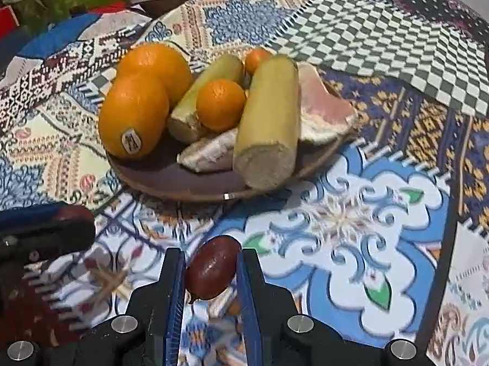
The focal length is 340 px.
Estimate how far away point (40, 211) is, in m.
0.168
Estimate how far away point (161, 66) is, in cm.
26.1
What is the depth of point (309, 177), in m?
0.216
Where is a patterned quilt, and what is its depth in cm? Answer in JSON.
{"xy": [452, 229], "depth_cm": 16.4}
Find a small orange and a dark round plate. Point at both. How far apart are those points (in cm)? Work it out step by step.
Small orange: at (221, 101), depth ≈ 22.4 cm
Dark round plate: at (157, 175), depth ≈ 24.3 cm
Difference across the image ≈ 6.7 cm
Depth difference = 24.3 − 22.4 = 1.9 cm
Straight-line distance = √(difference across the image² + depth difference²) = √(6.7² + 1.9²) = 7.0 cm
